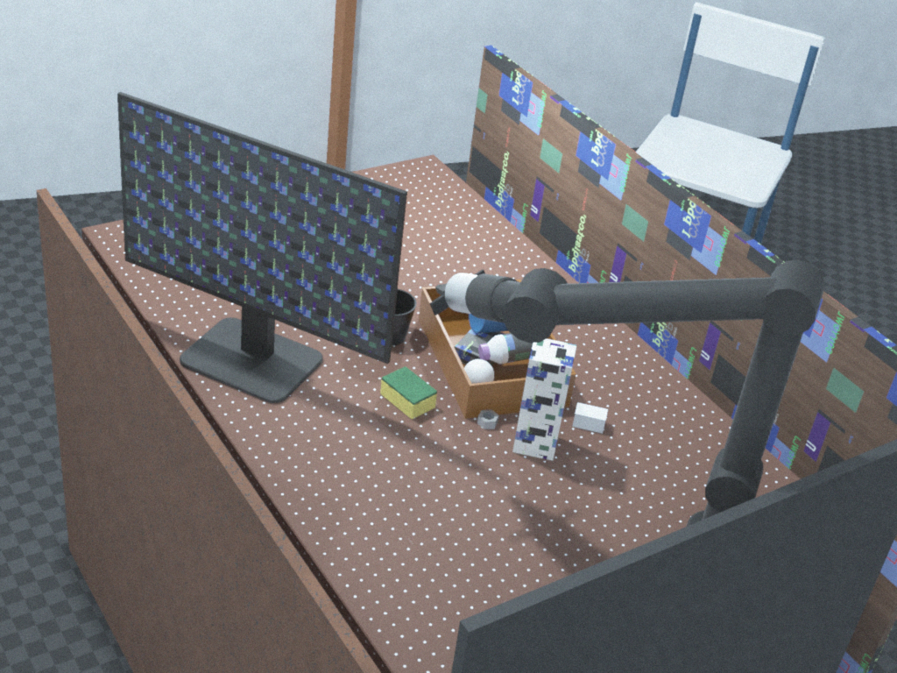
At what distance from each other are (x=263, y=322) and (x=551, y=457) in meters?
0.56

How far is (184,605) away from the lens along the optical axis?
2.40 metres

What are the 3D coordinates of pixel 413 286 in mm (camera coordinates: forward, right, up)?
(2629, -69, 101)

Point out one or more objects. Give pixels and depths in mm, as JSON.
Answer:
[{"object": "monitor", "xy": [260, 244], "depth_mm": 2219}, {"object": "block", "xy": [589, 418], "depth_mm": 2310}]

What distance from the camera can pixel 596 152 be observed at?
2730 millimetres

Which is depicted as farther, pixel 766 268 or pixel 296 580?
pixel 766 268

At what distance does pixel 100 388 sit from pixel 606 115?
9.701ft

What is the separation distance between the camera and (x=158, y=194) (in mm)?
2266

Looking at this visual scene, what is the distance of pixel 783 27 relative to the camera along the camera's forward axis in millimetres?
4082

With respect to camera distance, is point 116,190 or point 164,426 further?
point 116,190

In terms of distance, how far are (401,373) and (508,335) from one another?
0.21 meters

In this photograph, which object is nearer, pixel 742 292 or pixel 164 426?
pixel 742 292

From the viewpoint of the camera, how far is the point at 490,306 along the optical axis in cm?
189.6

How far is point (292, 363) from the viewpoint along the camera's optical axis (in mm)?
2372

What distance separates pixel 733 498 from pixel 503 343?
552 mm

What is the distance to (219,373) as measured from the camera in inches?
91.57

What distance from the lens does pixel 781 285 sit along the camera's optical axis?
179.8 cm

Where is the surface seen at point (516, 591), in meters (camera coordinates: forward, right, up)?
(2.001, 0.104, -0.389)
